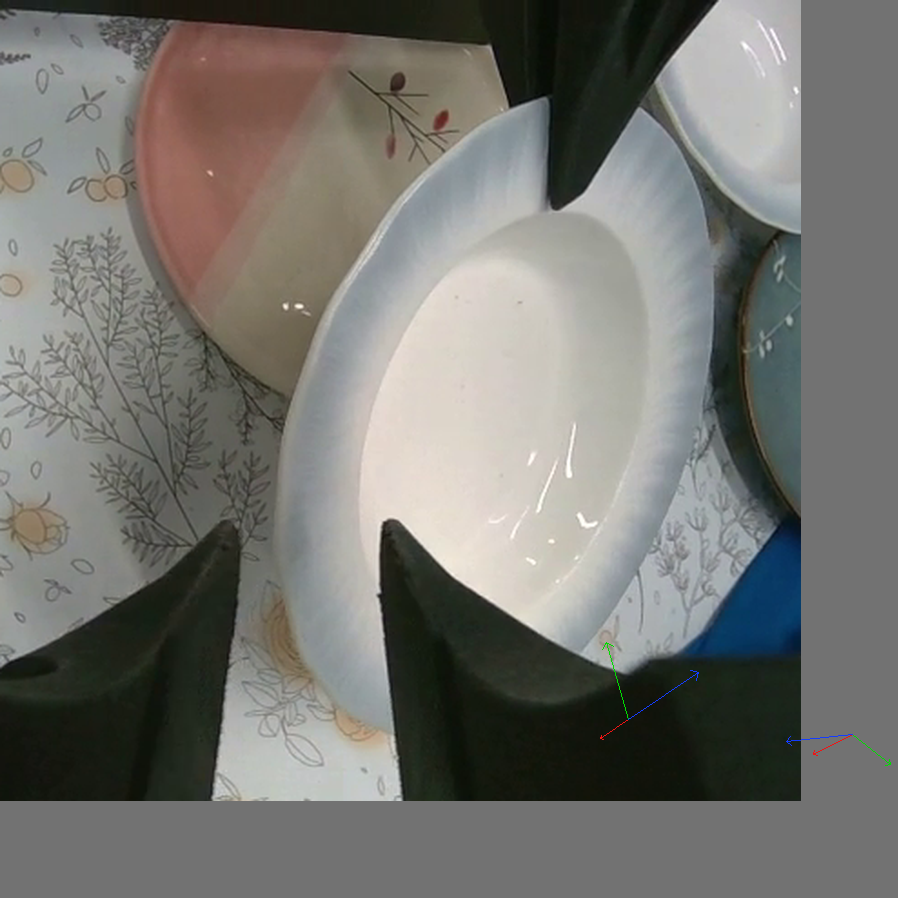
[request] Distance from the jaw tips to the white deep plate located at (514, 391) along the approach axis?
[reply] That'd be 3.6 inches.
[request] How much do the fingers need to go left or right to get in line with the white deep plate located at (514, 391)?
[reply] From here, 2.7 inches right.
